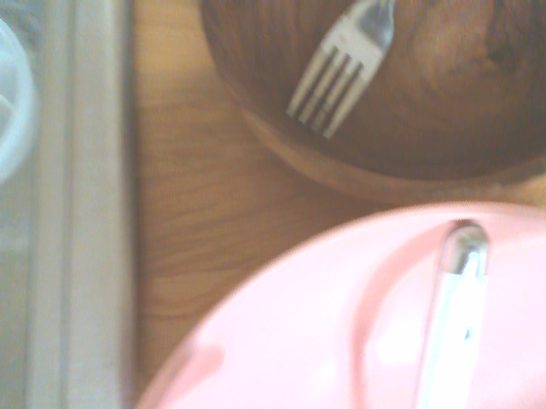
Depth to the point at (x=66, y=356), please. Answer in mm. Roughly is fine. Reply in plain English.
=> 211 millimetres from the camera.
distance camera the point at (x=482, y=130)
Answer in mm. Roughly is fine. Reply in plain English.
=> The point at (x=482, y=130) sits about 232 millimetres away.
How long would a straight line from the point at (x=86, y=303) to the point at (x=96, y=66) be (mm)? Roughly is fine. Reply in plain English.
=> They're about 109 millimetres apart.
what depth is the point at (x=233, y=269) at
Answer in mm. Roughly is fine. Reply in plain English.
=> About 227 millimetres from the camera.
